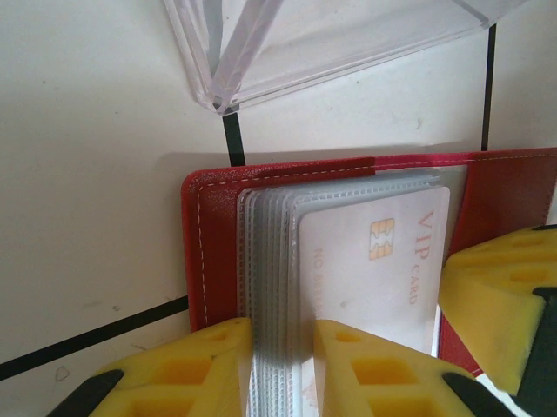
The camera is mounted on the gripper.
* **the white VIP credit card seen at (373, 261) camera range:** 9.5 cm
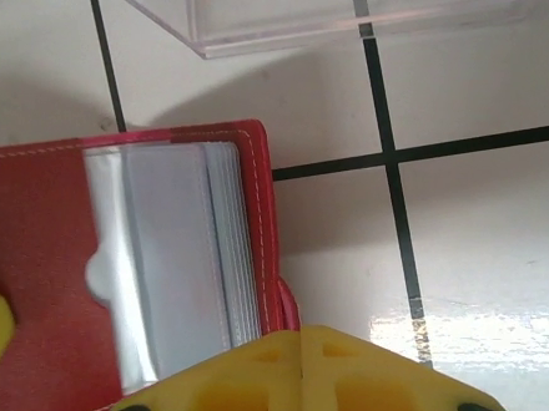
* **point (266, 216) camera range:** 15.1 cm
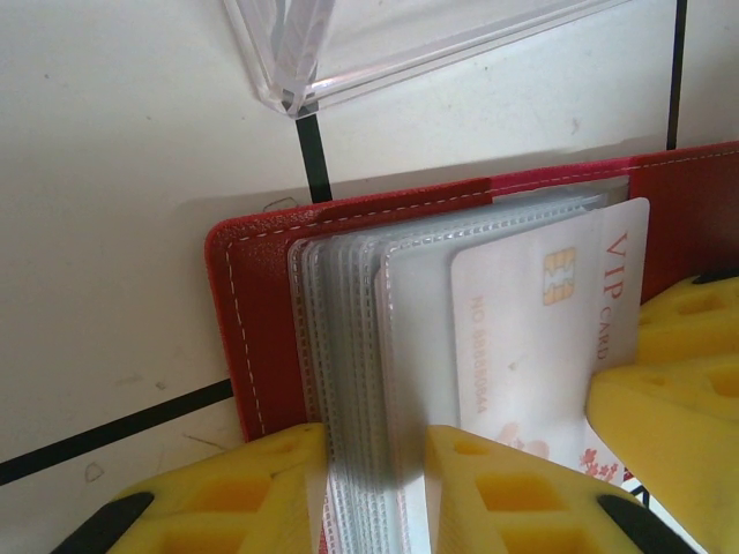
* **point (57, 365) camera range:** 7.3 cm
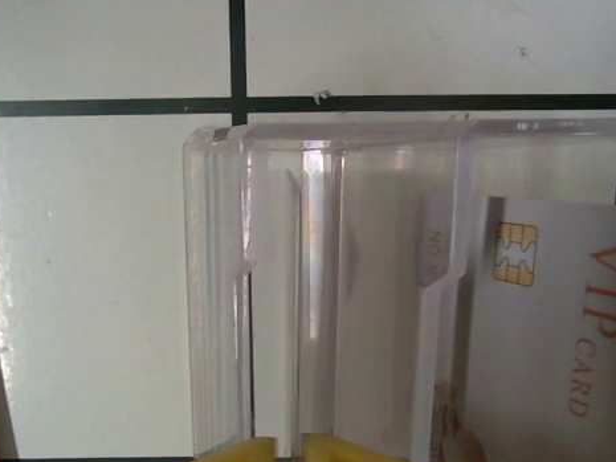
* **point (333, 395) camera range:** 14.2 cm
